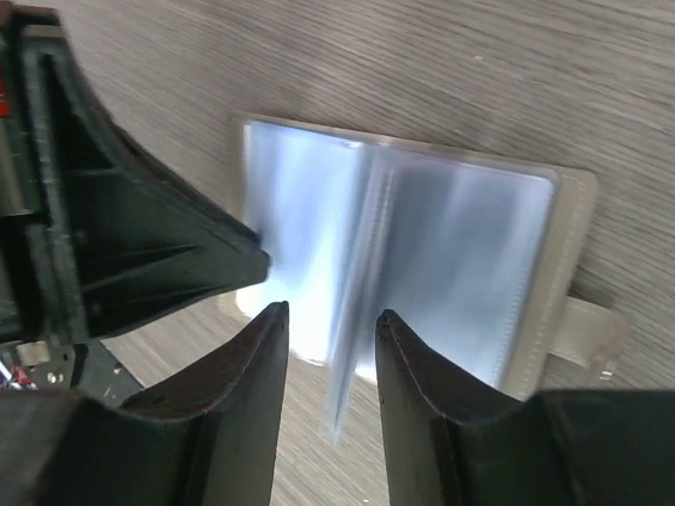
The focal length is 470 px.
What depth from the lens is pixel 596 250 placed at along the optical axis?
0.501 ft

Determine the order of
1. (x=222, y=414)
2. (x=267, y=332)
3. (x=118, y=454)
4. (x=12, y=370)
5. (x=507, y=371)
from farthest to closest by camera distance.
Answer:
(x=12, y=370), (x=507, y=371), (x=267, y=332), (x=222, y=414), (x=118, y=454)

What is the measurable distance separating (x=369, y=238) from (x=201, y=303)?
0.395 ft

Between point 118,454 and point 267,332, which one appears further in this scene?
point 267,332

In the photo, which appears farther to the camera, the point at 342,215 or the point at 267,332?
the point at 342,215

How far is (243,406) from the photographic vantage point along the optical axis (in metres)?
0.078

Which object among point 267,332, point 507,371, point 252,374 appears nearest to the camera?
point 252,374

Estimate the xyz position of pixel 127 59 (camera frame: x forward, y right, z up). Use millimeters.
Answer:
(265, -119, 110)

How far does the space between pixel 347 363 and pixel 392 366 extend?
111 mm

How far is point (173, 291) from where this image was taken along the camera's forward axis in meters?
0.185

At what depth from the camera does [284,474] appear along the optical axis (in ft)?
0.801

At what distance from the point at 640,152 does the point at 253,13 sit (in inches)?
6.63

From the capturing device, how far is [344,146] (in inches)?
7.37

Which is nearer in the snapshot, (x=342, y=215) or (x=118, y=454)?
(x=118, y=454)

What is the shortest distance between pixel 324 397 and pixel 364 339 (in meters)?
0.043

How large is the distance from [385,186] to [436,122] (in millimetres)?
30

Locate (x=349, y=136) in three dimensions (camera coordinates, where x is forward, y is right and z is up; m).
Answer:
(0.196, 0.005, 0.048)

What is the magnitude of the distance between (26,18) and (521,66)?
0.502 ft

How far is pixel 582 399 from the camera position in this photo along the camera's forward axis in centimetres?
3.5

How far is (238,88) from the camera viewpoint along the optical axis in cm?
22.4

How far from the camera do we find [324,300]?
0.204 m

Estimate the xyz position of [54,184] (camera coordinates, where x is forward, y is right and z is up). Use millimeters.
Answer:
(131, -79, 19)

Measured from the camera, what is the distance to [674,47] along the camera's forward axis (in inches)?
5.32
